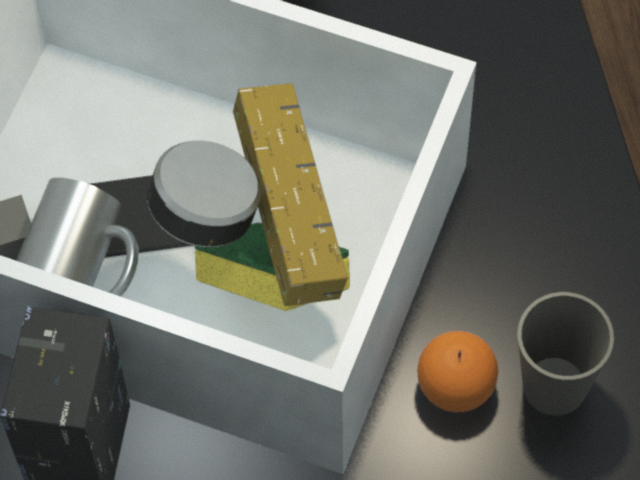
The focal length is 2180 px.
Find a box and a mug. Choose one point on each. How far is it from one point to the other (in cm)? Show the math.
Box: pixel (290, 195), depth ≈ 168.7 cm
Mug: pixel (77, 234), depth ≈ 175.4 cm
Gap across the image ≈ 17.5 cm
Depth gap = 175.4 - 168.7 = 6.7 cm
Straight-line distance = √(gap across the image² + depth gap²) = √(17.5² + 6.7²) = 18.7 cm
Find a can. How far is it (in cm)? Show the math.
Position in the image: (204, 193)
Edge pixels: (152, 176), (255, 210)
Apparent size = √((255 - 152)² + (210 - 176)²) = 108 px
Physical size ≈ 8.3 cm
Distance from the camera = focal length · physical size / apparent size = 2180 · 8.3 / 108 = 167.5 cm
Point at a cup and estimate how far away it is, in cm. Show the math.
Position in the image: (562, 350)
Edge pixels: (519, 353), (610, 353)
Apparent size = 610 - 519 = 91 px
Physical size ≈ 7.0 cm
Distance from the camera = focal length · physical size / apparent size = 2180 · 7.0 / 91 = 167.7 cm
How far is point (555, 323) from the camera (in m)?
1.740
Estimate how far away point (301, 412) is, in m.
1.661
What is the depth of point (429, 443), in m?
1.757
